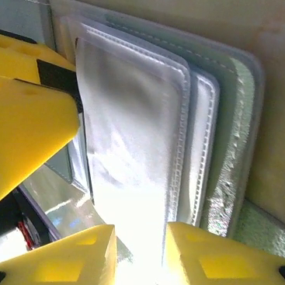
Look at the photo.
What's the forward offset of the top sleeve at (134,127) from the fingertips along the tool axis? approximately 19 mm
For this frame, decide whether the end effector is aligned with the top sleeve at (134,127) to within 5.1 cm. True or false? true
